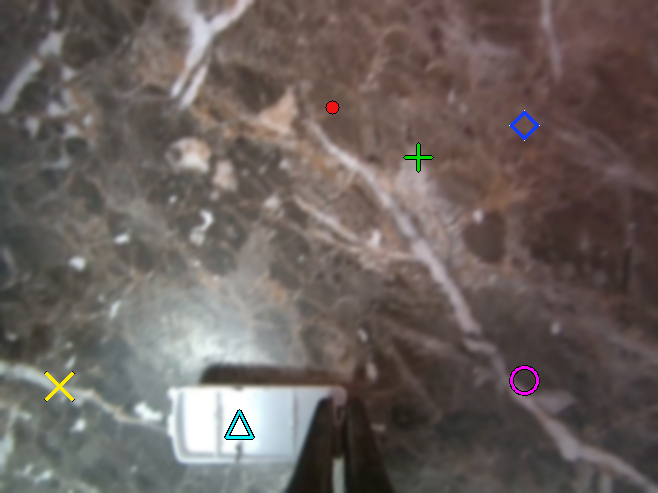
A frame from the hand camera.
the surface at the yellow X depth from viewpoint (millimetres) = 110
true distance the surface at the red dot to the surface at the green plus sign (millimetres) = 35
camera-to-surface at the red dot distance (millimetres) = 102
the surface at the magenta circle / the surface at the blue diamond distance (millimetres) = 85
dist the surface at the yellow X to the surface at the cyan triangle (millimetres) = 74
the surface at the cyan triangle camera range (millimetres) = 103
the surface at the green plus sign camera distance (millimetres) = 99
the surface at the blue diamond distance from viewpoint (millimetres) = 96
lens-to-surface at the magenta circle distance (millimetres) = 95
